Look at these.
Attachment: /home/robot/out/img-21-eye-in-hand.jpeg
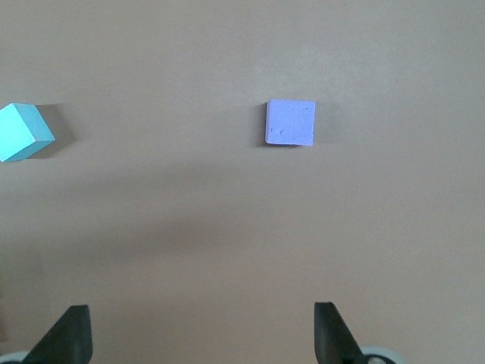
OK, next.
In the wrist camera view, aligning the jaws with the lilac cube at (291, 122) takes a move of 10 cm right and 8 cm up.
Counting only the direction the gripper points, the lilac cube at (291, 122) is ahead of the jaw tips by 36 cm.
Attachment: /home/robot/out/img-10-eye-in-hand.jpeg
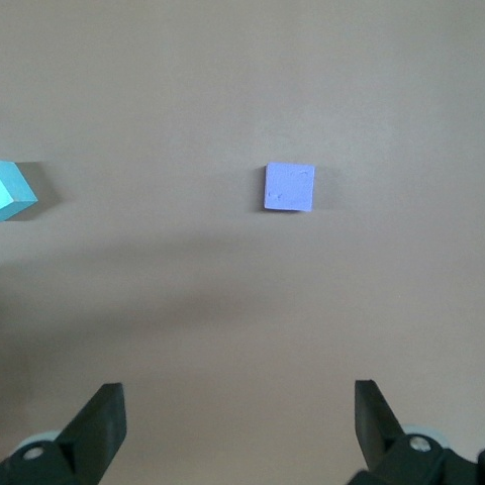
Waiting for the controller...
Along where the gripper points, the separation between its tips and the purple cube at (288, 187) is 35 cm.
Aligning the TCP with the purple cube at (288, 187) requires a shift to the right.
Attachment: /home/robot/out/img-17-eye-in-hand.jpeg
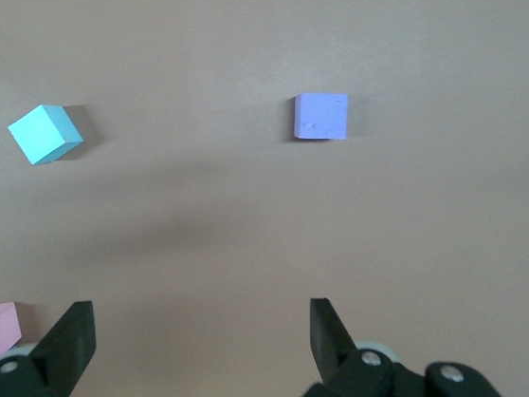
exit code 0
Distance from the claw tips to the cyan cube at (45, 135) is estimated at 43 cm.
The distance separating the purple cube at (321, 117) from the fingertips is 37 cm.
